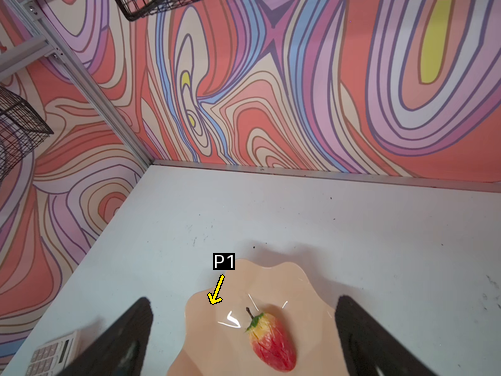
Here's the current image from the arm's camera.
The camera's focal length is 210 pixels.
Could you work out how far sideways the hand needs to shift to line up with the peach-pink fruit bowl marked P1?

Measured sideways from the fingers, the position of the peach-pink fruit bowl marked P1 is 4.5 centimetres to the left.

